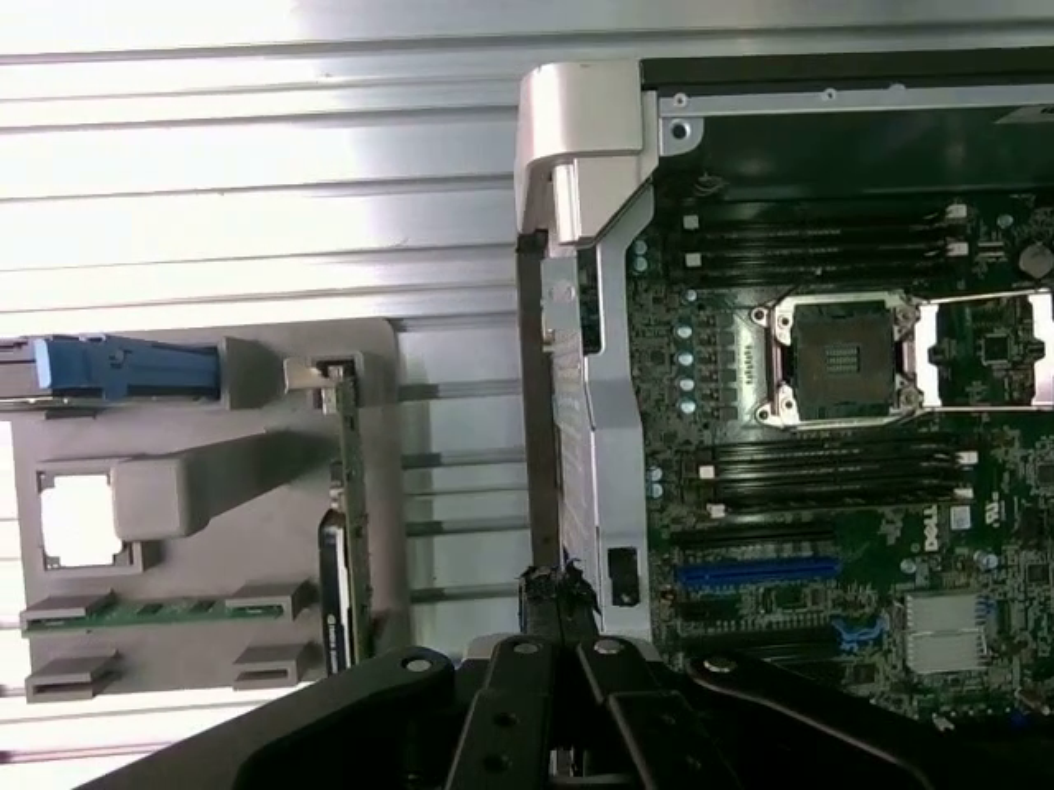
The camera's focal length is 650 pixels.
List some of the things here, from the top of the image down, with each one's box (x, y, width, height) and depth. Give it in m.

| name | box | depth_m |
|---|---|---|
| open desktop computer chassis | [515, 49, 539, 670] | 0.360 |
| green computer motherboard | [626, 179, 428, 545] | 0.365 |
| green RAM module | [23, 599, 260, 35] | 0.352 |

